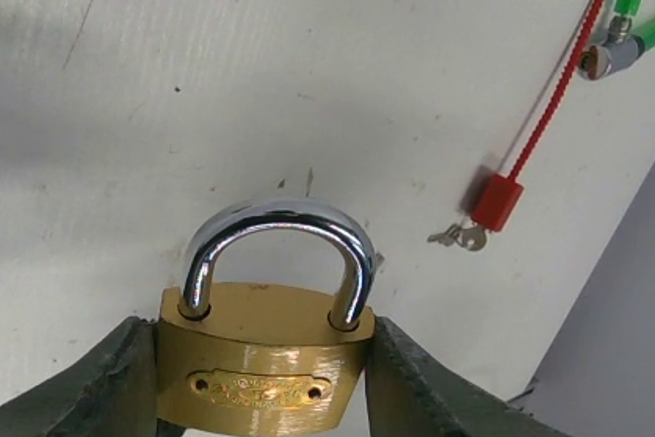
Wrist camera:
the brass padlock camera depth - 4.9 in
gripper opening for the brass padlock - 1.9 in
